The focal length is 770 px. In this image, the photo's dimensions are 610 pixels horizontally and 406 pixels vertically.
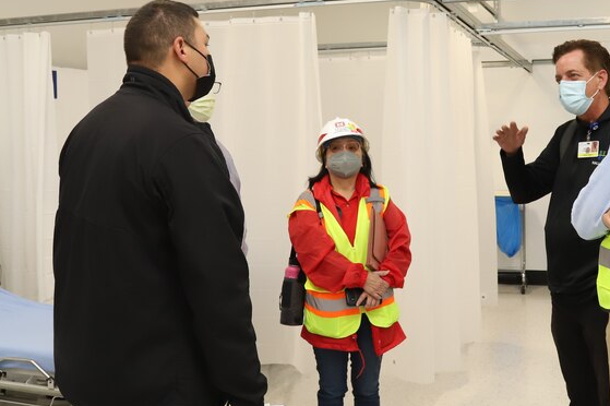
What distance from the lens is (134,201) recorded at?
5.35 ft

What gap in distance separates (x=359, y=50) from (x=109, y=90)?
3975mm

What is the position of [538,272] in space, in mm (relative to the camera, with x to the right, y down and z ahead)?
(2298, 683, 7469)

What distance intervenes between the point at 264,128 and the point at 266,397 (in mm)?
1505

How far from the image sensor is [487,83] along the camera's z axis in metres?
7.62

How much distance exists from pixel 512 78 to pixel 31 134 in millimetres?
4661

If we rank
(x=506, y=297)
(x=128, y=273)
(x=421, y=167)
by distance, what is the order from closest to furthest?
(x=128, y=273) < (x=421, y=167) < (x=506, y=297)

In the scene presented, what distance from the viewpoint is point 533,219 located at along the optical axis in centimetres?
746

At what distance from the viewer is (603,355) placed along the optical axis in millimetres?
2481

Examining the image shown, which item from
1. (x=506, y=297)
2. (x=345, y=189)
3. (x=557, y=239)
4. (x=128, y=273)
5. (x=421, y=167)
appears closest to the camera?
(x=128, y=273)

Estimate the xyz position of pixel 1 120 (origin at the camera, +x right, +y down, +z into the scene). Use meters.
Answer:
(-1.84, -0.51, 4.91)

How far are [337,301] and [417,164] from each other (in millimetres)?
1219

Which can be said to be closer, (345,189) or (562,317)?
(562,317)

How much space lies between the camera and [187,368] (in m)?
1.67

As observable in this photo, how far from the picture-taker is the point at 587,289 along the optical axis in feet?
8.20

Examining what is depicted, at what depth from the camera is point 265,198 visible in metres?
4.49

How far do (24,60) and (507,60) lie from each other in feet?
14.0

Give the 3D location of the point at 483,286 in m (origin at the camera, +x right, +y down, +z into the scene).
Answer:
(1.31, 0.61, 5.59)

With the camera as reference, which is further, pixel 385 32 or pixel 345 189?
pixel 385 32

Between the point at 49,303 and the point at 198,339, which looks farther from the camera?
the point at 49,303

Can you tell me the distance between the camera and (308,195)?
3.28 metres

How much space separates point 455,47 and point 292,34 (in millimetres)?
975

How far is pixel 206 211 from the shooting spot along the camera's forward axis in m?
1.61
